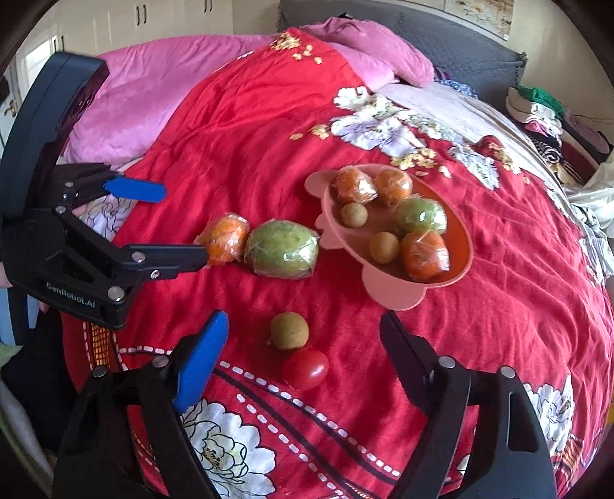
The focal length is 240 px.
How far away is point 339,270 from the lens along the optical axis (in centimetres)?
17.7

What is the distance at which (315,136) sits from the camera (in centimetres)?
28.1

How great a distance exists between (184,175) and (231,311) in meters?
0.173

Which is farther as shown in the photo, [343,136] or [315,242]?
[343,136]

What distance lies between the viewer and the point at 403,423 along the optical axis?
0.109m

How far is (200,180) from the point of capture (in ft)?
0.780

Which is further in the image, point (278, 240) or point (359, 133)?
point (359, 133)

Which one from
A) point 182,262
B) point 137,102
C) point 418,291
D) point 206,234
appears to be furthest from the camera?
point 137,102

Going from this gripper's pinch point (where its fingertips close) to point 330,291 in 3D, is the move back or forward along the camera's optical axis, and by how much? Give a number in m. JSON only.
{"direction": "forward", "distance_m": 0.039}

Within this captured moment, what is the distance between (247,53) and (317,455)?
54.2cm

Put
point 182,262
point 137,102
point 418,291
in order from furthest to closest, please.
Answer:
point 137,102 > point 418,291 > point 182,262

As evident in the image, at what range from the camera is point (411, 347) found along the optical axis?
0.077 meters

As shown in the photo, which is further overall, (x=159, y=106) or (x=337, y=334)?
(x=159, y=106)

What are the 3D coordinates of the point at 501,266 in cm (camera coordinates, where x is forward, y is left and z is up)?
(17.2, -19.6, -1.3)

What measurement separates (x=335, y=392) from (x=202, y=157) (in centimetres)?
30.4

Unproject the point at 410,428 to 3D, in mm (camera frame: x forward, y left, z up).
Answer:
(106, -67, -110)

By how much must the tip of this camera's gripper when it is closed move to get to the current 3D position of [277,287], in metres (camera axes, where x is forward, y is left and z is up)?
(0.044, 0.021, 0.011)

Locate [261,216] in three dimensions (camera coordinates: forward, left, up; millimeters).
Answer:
(210, 39, 33)

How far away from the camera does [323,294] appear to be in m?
0.168

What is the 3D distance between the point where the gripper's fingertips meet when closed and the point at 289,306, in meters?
0.037

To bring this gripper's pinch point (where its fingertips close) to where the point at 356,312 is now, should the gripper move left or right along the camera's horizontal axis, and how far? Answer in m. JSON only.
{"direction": "right", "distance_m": 0.035}

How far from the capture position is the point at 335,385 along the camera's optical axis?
13.1 centimetres

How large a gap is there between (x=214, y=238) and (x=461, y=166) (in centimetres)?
32.7

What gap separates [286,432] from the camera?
0.368ft

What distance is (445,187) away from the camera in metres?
0.236

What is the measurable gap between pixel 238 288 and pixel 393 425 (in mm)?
146

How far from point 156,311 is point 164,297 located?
0.013 m
